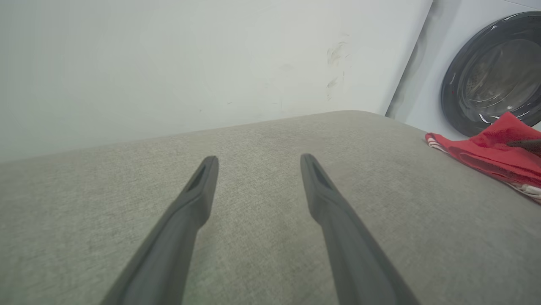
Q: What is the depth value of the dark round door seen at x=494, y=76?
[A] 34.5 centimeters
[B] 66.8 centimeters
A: B
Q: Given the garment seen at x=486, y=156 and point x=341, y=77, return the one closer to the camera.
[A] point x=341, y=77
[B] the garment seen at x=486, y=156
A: B
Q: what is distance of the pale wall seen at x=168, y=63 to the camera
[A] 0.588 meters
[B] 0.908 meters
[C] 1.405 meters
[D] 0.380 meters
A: D
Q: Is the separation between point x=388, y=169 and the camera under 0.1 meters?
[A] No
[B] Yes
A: A
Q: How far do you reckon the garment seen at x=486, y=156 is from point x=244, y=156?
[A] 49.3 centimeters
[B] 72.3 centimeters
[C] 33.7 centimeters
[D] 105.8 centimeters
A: C
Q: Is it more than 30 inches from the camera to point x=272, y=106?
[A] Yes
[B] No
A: B
